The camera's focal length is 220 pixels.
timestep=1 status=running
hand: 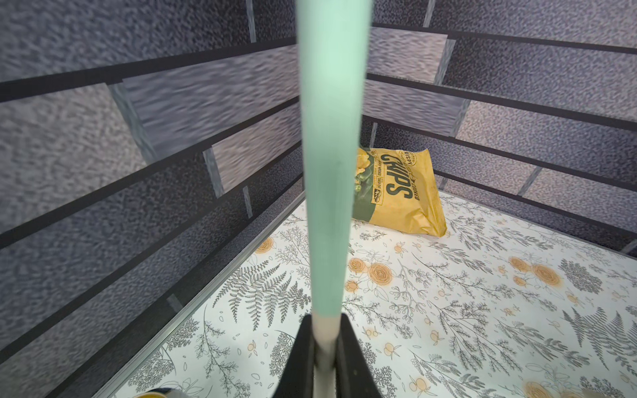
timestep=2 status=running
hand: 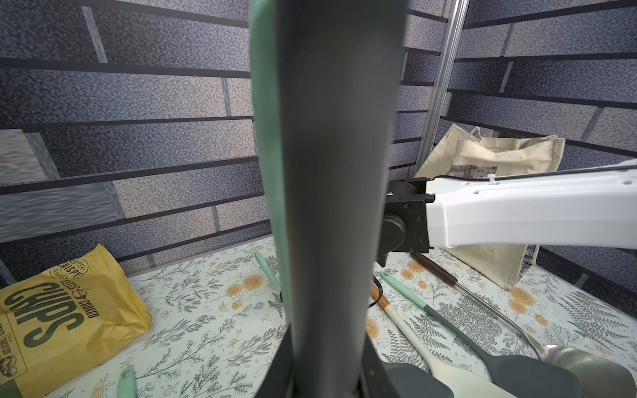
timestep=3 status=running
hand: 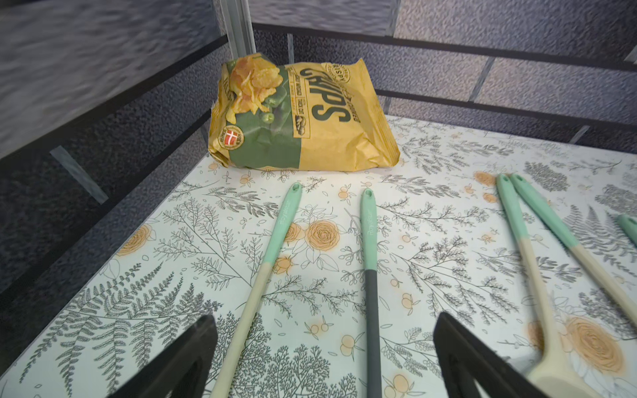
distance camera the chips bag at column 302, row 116 Roughly 28.0 cm.
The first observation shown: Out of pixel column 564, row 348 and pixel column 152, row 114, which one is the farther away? It would be pixel column 564, row 348.
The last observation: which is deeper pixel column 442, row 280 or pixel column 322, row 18 Probably pixel column 322, row 18.
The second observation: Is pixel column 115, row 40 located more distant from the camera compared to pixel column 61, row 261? no
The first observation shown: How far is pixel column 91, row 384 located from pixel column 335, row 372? My estimate is 37.6 cm.
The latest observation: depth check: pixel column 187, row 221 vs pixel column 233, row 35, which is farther pixel column 233, row 35
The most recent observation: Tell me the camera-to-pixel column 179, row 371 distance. 7.3 cm.
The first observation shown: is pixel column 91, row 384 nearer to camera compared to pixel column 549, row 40 yes
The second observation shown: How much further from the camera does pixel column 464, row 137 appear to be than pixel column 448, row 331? Depth difference is 11.6 cm.
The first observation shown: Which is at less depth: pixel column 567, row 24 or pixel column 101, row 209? That would be pixel column 101, row 209.
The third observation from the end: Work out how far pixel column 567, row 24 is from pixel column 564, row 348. About 45.0 cm.
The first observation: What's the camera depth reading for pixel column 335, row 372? Roughly 8.2 cm from the viewpoint.
